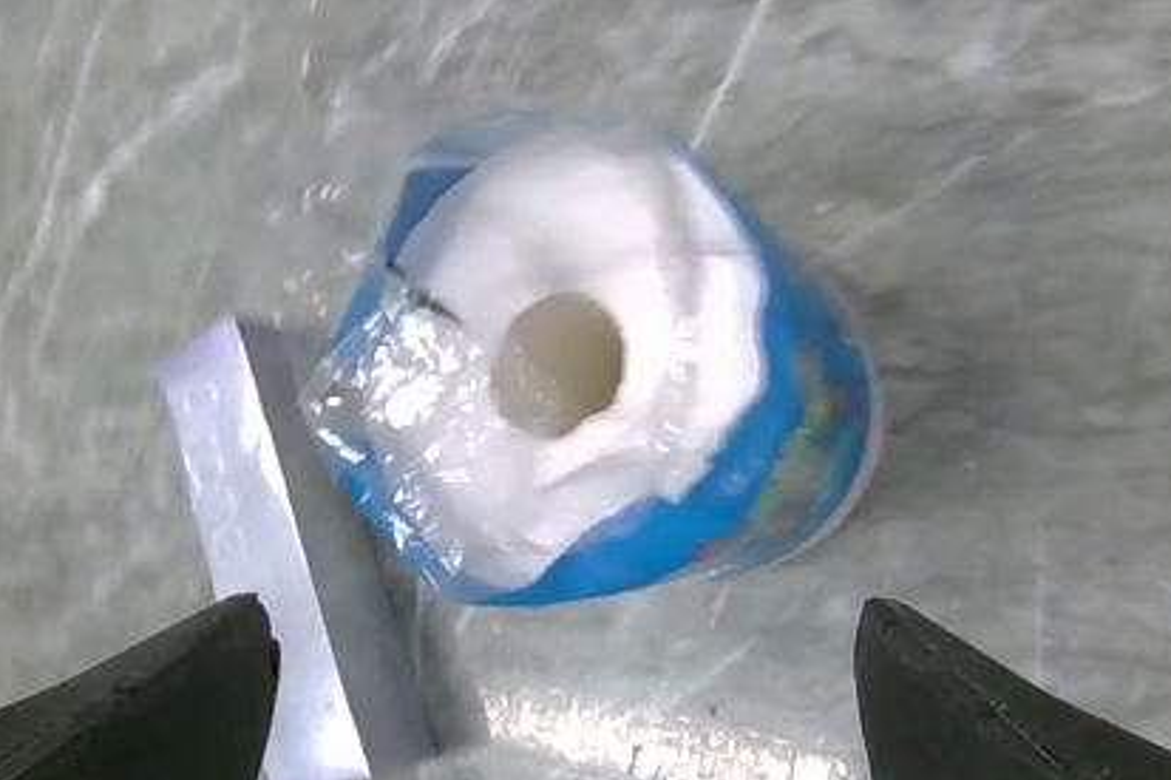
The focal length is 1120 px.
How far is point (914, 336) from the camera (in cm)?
32.4
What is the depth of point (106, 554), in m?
0.470
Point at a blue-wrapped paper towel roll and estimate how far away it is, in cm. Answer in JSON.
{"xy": [588, 387], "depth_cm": 25.0}
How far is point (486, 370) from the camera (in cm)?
25.8
